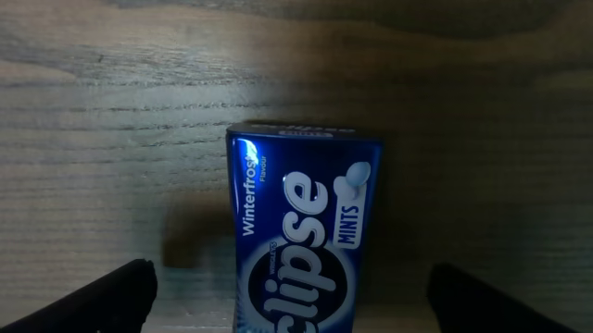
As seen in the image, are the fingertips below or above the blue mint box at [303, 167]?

below

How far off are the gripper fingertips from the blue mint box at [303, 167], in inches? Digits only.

1.6

